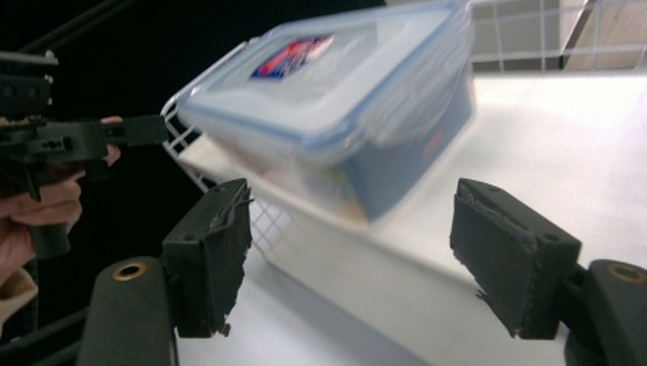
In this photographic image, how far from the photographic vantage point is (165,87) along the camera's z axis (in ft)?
3.514

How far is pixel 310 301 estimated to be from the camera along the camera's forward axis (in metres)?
0.406

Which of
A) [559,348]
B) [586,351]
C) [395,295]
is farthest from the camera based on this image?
[395,295]

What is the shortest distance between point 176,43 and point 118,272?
1164mm

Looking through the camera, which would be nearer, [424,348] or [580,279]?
[580,279]

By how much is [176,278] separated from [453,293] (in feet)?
1.029

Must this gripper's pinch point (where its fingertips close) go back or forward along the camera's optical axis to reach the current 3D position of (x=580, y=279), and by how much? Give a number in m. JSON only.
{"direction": "back", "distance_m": 0.045}

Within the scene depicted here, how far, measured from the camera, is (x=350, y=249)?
418 millimetres

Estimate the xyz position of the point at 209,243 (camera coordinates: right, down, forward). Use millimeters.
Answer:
(-24, 13, 71)

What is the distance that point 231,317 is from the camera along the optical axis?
43.9cm

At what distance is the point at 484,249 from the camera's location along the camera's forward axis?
0.085 meters

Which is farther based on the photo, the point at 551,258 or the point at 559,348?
the point at 559,348

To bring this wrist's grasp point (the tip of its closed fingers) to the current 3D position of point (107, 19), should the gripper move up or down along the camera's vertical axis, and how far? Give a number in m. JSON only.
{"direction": "up", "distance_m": 0.473}

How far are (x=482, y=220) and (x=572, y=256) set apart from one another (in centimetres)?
2.1

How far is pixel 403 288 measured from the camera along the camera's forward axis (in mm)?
351

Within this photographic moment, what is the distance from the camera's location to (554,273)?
0.068 m

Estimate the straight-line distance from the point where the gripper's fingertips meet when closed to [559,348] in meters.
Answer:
0.261

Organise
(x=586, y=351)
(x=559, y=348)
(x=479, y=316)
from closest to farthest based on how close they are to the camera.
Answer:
(x=586, y=351) < (x=559, y=348) < (x=479, y=316)

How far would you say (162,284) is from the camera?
0.062 meters

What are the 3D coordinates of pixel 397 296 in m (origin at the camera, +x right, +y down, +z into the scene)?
(0.078, 0.120, 0.348)

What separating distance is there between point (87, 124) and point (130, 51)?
37.91 inches

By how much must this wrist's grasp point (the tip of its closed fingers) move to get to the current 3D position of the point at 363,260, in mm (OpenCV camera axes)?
(40, 86, 286)

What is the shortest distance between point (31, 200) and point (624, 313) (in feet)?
1.141

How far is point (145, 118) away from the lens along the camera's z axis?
0.282m

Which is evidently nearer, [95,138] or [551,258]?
[551,258]

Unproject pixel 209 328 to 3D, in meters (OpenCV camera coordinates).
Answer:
(-0.025, 0.032, 0.073)
